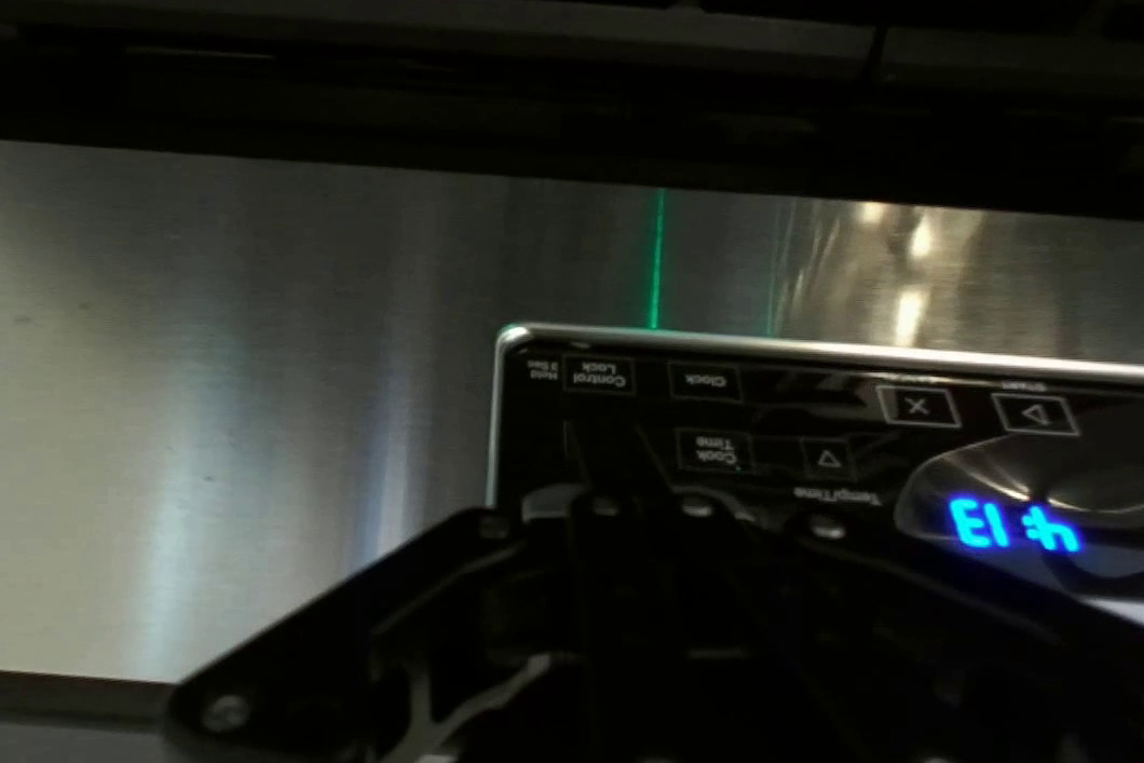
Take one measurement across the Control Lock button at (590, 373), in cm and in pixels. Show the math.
Actual span: about 1.8 cm
Opposite edges: (563, 372), (633, 377)
Apparent span = sqrt((633 - 563)^2 + (377 - 372)^2) = 70 px
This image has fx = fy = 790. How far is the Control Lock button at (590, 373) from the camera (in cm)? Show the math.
Depth = focal length * actual span / apparent span = 790 * 1.8 / 70 = 20.3 cm
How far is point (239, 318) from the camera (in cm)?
21.2
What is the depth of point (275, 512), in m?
0.179
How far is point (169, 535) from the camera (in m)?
0.175
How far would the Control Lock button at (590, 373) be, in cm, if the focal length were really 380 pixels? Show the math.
Depth = focal length * actual span / apparent span = 380 * 1.8 / 70 = 9.8 cm
